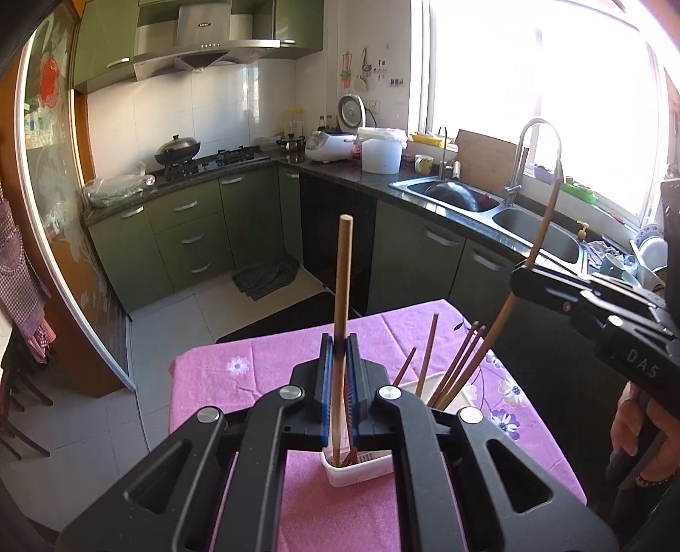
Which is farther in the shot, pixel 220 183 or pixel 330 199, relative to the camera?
pixel 220 183

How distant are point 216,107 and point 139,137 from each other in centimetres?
63.1

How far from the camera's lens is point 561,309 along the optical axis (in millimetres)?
96

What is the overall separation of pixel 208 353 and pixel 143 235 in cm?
125.1

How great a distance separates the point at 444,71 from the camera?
106.8 cm

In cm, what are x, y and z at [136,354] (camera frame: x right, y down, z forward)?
(-121.2, 45.9, 118.5)

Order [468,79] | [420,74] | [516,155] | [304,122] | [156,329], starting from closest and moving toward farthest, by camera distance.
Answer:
1. [516,155]
2. [468,79]
3. [420,74]
4. [156,329]
5. [304,122]

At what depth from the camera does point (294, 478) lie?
266mm

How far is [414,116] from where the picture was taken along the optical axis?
128.9 cm

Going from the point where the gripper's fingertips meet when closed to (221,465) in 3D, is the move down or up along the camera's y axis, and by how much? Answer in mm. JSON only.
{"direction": "down", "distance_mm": 17}

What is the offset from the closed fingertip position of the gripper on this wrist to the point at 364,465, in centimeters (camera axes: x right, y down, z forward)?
(2.1, 11.2, 3.5)

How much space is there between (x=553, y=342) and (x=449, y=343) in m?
0.44

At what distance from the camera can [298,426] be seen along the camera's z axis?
6.7 cm

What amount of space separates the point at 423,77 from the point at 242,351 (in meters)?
1.66

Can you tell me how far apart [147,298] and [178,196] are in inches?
28.22

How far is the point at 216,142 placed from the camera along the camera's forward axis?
1.66m

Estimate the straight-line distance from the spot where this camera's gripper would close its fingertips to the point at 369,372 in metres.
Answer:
0.04

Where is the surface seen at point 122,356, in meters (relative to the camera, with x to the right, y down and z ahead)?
(-1.181, 0.429, 1.023)

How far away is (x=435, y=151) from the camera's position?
3.936 ft

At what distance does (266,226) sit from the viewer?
5.725ft

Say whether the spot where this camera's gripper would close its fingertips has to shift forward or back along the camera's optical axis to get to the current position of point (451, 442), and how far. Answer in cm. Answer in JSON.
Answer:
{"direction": "back", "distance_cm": 6.9}

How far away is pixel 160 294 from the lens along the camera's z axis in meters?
1.46

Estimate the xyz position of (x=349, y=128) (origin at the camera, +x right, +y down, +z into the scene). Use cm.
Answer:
(7.6, -91.9, 140.8)

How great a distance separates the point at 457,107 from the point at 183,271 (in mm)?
1966

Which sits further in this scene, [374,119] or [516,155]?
[374,119]

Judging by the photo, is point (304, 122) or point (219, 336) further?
point (304, 122)

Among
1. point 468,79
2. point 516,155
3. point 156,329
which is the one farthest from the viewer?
point 156,329
